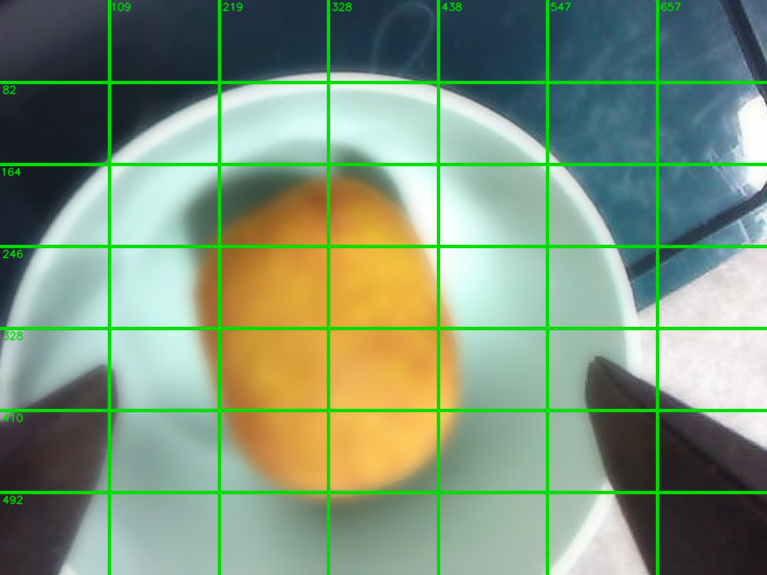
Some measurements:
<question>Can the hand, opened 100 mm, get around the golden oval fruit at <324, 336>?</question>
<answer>yes</answer>
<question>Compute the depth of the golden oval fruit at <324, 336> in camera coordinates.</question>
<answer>about 141 mm</answer>
